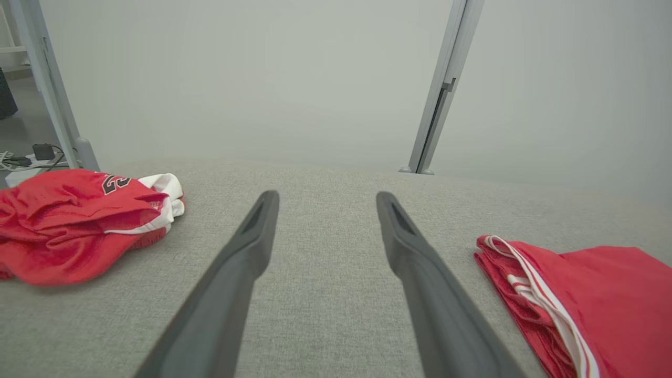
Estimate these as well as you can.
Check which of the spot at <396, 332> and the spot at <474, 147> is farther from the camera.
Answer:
spot at <474, 147>
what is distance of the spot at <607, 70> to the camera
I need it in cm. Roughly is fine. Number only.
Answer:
63
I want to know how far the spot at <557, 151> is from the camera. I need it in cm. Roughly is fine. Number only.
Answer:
75
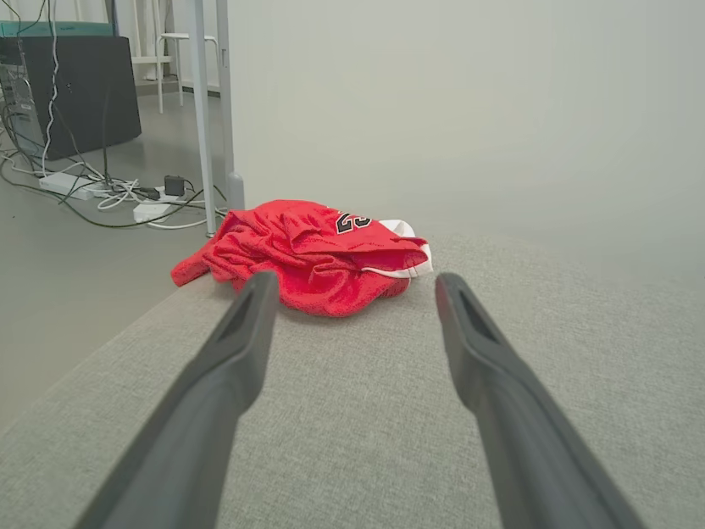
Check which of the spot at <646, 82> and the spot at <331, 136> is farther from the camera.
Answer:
spot at <331, 136>
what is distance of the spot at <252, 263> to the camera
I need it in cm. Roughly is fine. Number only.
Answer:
34
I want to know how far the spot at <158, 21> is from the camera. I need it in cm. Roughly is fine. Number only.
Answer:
281
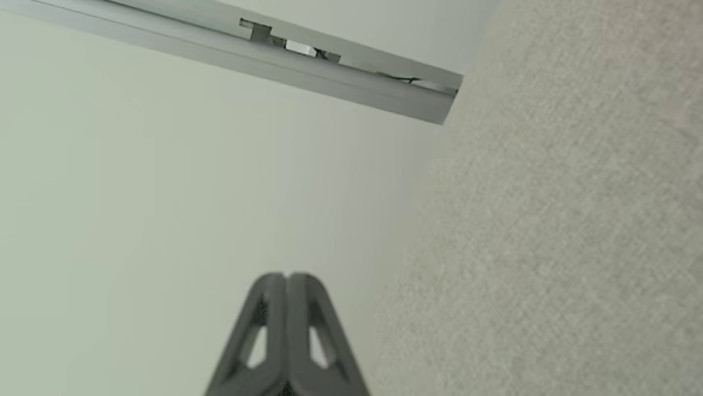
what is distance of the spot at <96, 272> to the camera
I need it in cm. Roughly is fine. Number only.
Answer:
78
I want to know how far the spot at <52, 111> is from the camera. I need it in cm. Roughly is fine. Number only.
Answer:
66
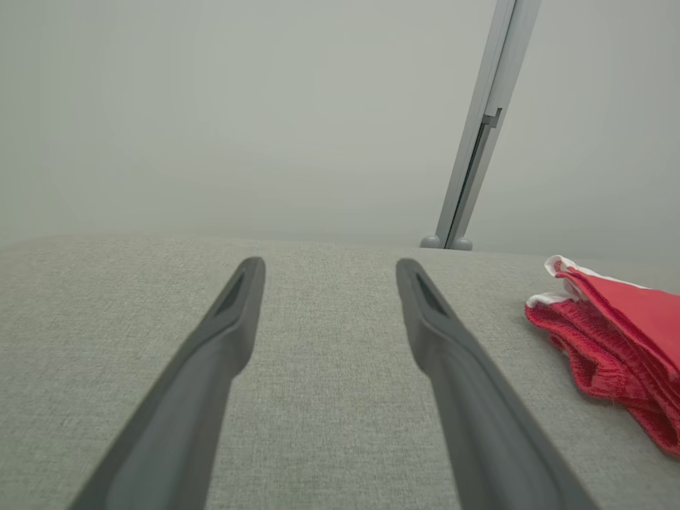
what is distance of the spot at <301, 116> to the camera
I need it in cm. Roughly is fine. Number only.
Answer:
60
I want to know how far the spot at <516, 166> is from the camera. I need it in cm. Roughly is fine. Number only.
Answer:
66
